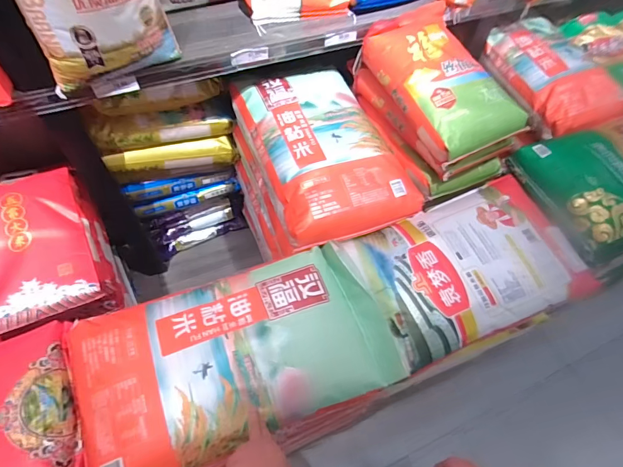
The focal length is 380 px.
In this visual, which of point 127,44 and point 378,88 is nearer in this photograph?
point 127,44

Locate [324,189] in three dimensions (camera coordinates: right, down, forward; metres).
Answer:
(0.031, -0.110, 0.948)

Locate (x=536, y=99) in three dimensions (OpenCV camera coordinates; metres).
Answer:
(0.723, -0.430, 1.210)

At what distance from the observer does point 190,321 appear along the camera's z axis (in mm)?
793

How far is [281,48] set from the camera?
99.5 cm

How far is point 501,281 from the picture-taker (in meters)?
0.896

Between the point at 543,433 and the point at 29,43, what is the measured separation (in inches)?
81.92

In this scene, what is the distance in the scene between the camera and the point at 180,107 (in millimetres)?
1154

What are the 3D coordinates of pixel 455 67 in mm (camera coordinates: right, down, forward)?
(386, -446, 1013)

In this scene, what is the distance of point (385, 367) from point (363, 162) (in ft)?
1.670

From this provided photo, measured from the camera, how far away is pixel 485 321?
2.849ft

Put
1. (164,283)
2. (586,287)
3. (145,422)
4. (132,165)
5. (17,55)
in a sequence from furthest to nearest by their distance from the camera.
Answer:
(164,283) > (132,165) > (586,287) > (17,55) > (145,422)

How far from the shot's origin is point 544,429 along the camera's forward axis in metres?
1.533

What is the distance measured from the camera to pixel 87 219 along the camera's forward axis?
1.079 meters

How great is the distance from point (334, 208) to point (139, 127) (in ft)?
2.112

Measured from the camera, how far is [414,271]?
2.954ft

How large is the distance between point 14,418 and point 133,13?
2.652 ft

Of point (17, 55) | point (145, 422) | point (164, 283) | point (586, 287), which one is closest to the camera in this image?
point (145, 422)

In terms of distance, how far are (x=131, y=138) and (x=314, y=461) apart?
121.6cm

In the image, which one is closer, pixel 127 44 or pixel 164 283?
pixel 127 44

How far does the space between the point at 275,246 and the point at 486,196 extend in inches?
23.77

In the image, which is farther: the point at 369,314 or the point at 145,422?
the point at 369,314

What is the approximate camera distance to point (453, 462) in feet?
2.015
